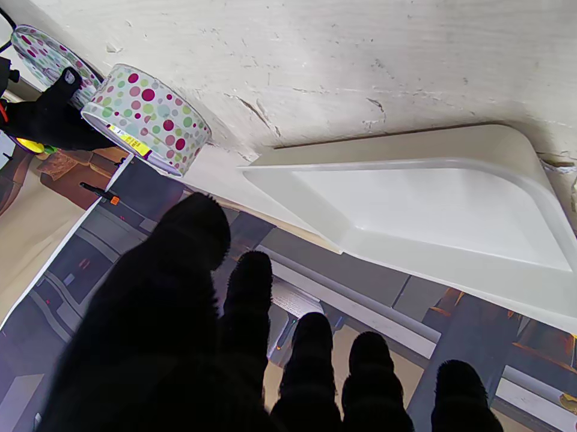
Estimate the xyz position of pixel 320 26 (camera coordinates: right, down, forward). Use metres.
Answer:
(0.018, -0.103, 0.180)

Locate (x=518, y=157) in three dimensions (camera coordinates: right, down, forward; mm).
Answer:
(103, -26, 142)

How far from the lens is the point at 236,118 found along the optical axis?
0.353m

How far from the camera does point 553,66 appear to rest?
0.132m

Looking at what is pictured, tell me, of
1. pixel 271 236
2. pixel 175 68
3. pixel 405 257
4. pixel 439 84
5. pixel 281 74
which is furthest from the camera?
pixel 271 236

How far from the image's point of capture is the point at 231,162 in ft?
1.747

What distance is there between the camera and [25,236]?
249.5 cm

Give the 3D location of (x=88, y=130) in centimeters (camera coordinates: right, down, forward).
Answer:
(-29.9, -12.8, 50.2)

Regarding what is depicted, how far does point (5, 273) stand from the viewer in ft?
7.839

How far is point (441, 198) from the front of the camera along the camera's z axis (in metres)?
0.271

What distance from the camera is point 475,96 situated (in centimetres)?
16.6

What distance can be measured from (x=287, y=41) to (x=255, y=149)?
0.216 metres

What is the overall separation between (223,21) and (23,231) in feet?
9.974

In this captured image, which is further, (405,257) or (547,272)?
(405,257)

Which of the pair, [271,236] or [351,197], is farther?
[271,236]

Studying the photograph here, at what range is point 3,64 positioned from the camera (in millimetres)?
441

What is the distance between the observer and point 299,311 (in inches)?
23.39

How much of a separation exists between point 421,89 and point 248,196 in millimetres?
533

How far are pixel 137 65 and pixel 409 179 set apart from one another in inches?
12.06

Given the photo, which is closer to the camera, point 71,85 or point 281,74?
point 281,74

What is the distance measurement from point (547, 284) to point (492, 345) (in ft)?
0.744

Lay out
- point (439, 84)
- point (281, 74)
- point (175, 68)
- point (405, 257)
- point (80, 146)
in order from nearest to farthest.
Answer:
point (439, 84) < point (281, 74) < point (175, 68) < point (405, 257) < point (80, 146)

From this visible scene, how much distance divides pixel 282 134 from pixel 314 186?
87mm
